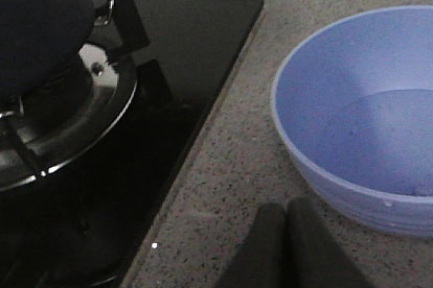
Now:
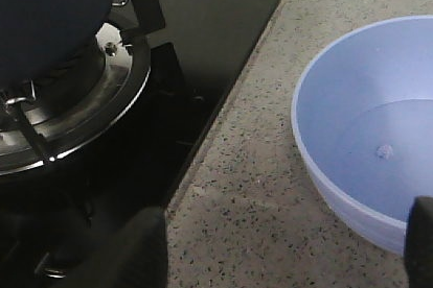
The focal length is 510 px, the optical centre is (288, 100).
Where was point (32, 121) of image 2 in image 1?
[23, 139]
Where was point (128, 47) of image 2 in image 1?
[113, 66]
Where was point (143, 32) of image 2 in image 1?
[128, 50]
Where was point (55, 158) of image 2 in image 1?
[47, 172]
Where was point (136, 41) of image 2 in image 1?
[121, 59]
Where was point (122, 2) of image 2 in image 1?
[105, 21]
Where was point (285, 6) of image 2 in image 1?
[264, 18]
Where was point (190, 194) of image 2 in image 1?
[181, 197]
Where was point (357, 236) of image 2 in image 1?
[346, 222]
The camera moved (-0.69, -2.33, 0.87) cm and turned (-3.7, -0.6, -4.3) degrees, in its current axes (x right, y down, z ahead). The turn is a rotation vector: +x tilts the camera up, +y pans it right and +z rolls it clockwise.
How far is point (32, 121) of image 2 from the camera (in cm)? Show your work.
In image 1: (23, 139)
Lens distortion: small
With the camera's turn undone = (23, 139) rotated by (3.7, 0.6, 4.3) degrees = (29, 86)
Shift in y = 86 − 121 = -35 px
Pixels from centre = 86 − 100 = -14 px
Depth = (focal length × move down − pixels from centre × move ahead) ÷ shift = (510 × (-2.33) − (-14) × 0.87) ÷ (-35) = (-1188.3 − (-12.18)) ÷ (-35) = -1176.12 ÷ (-35) = 33.6 cm
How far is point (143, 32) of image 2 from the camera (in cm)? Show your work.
In image 1: (128, 50)
Lens distortion: small
With the camera's turn undone = (128, 50) rotated by (3.7, 0.6, 4.3) degrees = (138, 5)
Shift in y = 5 − 32 = -27 px
Pixels from centre = 5 − 100 = -95 px
Depth = (focal length × move down − pixels from centre × move ahead) ÷ shift = (510 × (-2.33) − (-95) × 0.87) ÷ (-27) = (-1188.3 − (-82.65)) ÷ (-27) = -1105.65 ÷ (-27) = 41.0 cm
